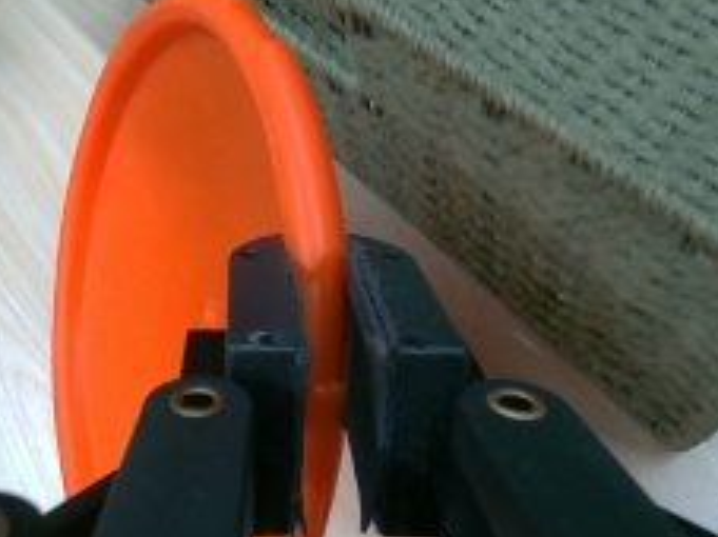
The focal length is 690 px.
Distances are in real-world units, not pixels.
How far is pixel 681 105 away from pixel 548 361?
0.126m

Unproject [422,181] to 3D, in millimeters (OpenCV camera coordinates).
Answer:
(22, -32, 260)

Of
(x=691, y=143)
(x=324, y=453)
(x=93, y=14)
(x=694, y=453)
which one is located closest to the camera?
(x=324, y=453)

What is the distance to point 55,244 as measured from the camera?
333 mm

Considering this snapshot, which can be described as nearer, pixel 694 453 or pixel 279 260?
pixel 279 260

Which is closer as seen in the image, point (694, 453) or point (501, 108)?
point (501, 108)

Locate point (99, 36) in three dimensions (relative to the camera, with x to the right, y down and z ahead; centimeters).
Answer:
(-15.6, -14.1, 39.1)

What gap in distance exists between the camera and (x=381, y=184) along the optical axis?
30.0cm

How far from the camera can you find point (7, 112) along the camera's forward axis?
14.94 inches

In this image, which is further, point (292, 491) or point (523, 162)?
point (523, 162)

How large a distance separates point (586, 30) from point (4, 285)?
0.307m

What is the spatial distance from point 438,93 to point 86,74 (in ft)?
0.849

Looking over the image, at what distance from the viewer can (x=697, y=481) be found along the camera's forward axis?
0.825 ft

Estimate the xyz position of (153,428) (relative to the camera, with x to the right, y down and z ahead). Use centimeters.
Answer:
(-2.0, 1.5, 6.4)

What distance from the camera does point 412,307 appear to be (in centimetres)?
8.4

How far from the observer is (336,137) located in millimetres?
303

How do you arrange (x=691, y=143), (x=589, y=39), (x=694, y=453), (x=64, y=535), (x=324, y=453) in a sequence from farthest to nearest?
(x=589, y=39) → (x=691, y=143) → (x=694, y=453) → (x=324, y=453) → (x=64, y=535)

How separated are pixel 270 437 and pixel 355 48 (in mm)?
174

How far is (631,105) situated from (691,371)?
0.483 ft

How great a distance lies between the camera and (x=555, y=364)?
27.3 centimetres

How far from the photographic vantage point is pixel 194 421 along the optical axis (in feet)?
0.216

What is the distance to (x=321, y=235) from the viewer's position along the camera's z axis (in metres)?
0.095

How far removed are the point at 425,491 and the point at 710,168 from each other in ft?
0.850
